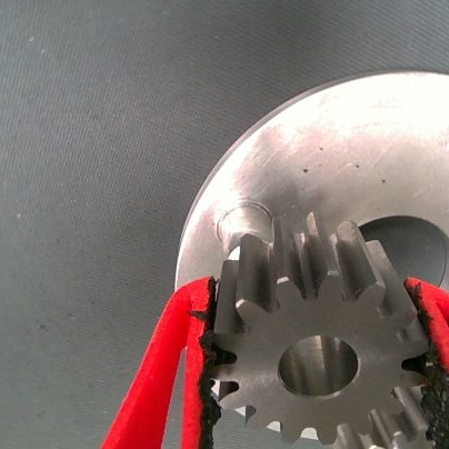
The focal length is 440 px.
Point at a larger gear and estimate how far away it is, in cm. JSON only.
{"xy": [317, 323], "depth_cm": 7.8}
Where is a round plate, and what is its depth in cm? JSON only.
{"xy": [363, 149], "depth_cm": 12.9}
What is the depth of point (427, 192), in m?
0.137
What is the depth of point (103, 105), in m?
0.119
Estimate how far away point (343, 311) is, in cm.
7.7
